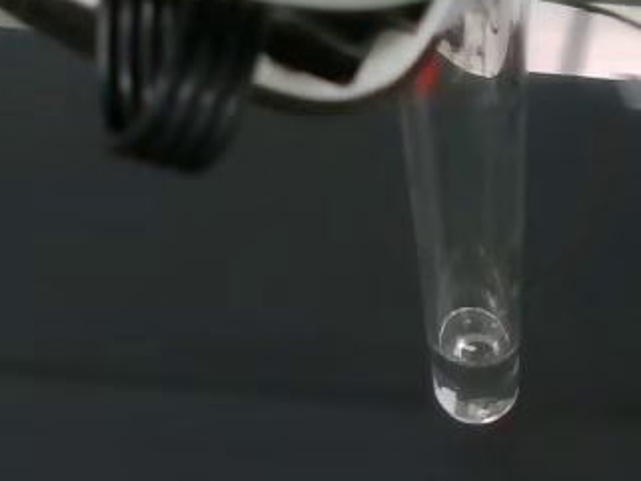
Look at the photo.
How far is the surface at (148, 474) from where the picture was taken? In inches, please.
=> around 21.2 inches
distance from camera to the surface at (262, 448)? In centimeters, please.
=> around 56.0 centimeters
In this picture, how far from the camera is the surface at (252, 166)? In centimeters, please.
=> around 74.1 centimeters
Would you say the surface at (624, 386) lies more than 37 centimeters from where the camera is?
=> yep
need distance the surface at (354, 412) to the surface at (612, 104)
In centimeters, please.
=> around 36.7 centimeters
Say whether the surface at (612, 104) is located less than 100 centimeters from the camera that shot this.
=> yep
